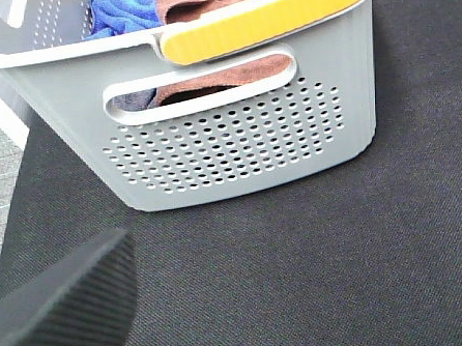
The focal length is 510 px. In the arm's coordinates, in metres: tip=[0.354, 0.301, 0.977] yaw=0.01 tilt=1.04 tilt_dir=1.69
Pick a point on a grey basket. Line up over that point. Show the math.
Grey basket: at (239, 136)
Spot straight below the gripper: below the image
Gap right in the image ≈ -0.071 m
Gap up in the image ≈ 0.174 m
Image right, in the arm's axes = (cos(yaw), sin(yaw)) = (cos(0.01), sin(0.01)) = (1.000, 0.010)
Image up, in the arm's axes = (-sin(yaw), cos(yaw)) = (-0.010, 1.000)
Move = gap right × image right + gap up × image up = -0.071 × (1.000, 0.010) + 0.174 × (-0.010, 1.000) = (-0.073, 0.173) m
Goal = tip + move = (0.354, 0.301) + (-0.073, 0.173) = (0.281, 0.474) m
Distance to move = √((-0.073)² + 0.173²) = 0.188 m
Already lined up (within 0.02 m)? 0.188 ≥ 0.02, so no
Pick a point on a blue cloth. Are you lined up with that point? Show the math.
Blue cloth: at (126, 6)
Spot straight below the gripper: below the image
Gap right in the image ≈ -0.195 m
Gap up in the image ≈ 0.344 m
Image right, in the arm's axes = (cos(yaw), sin(yaw)) = (cos(0.01), sin(0.01)) = (1.000, 0.010)
Image up, in the arm's axes = (-sin(yaw), cos(yaw)) = (-0.010, 1.000)
Move = gap right × image right + gap up × image up = -0.195 × (1.000, 0.010) + 0.344 × (-0.010, 1.000) = (-0.198, 0.342) m
Goal = tip + move = (0.354, 0.301) + (-0.198, 0.342) = (0.156, 0.643) m
Distance to move = √((-0.198)² + 0.342²) = 0.395 m
Lined up (within 0.02 m)? 0.395 ≥ 0.02, so no
